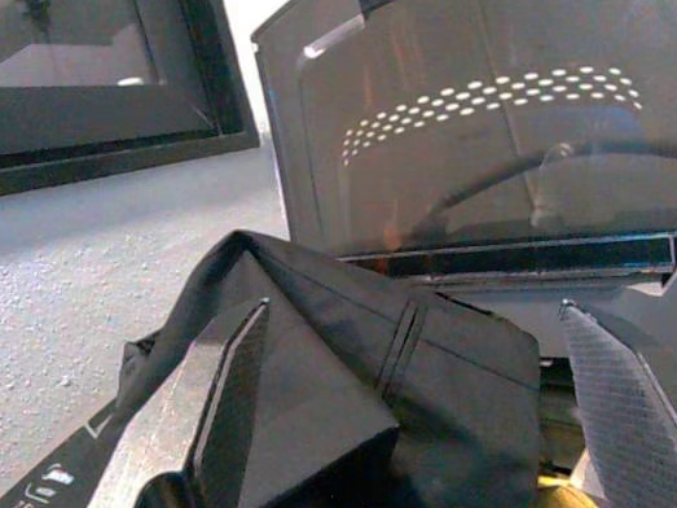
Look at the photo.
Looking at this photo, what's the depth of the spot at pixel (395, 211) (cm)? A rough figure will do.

around 52 cm

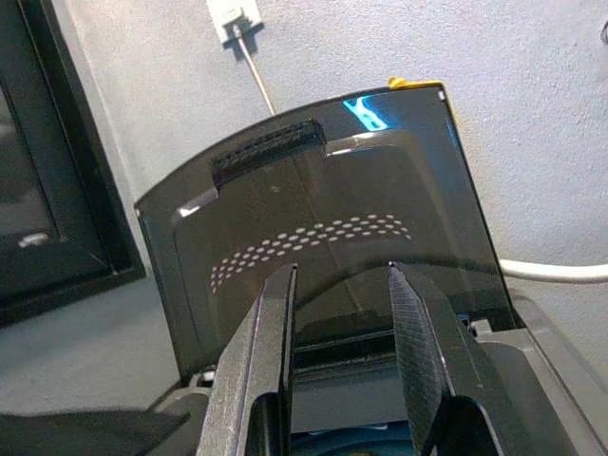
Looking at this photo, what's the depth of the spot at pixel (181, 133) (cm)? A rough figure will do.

around 71 cm

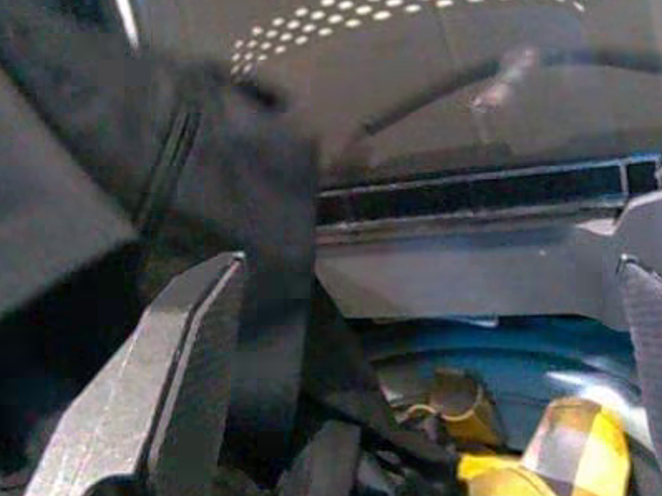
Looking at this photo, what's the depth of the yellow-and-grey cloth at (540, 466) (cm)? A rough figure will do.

around 43 cm

